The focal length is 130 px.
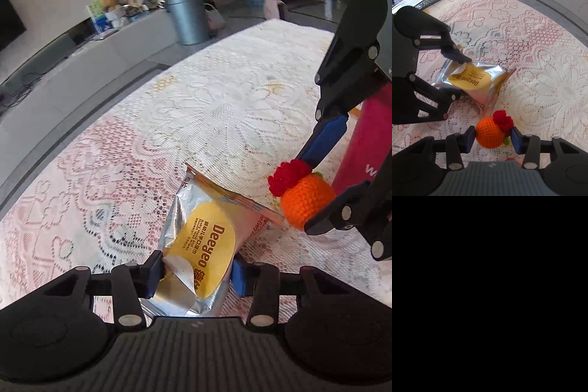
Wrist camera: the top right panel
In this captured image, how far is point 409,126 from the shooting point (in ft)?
0.612

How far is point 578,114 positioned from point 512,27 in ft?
0.760

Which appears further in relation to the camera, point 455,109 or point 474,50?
point 474,50

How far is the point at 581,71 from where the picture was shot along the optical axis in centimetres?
22.6

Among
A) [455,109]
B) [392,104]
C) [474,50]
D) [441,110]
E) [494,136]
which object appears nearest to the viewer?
[392,104]

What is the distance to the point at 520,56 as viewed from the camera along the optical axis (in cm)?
23.2

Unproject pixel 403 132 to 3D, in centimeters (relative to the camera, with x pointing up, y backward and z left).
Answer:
(-6.0, -18.4, 15.4)

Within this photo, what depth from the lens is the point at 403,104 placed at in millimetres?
97

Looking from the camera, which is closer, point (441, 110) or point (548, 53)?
point (441, 110)

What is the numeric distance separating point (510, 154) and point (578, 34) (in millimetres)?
1175

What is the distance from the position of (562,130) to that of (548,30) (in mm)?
235

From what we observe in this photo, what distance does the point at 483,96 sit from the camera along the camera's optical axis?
0.161 metres

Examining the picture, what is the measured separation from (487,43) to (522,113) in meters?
0.151

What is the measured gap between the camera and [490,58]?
0.230m

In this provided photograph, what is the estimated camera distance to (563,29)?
0.872ft

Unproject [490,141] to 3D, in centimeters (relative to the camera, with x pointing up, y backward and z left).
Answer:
(-4.2, -11.7, 0.0)

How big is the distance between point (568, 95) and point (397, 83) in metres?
0.256

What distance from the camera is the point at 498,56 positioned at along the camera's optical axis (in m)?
0.230

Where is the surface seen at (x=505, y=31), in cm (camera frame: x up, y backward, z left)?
(14.3, -25.1, -3.3)

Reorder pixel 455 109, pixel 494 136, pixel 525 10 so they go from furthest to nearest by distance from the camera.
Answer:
pixel 525 10
pixel 455 109
pixel 494 136

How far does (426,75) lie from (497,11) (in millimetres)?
237

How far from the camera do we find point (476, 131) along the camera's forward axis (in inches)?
4.89

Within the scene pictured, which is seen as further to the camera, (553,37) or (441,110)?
(553,37)
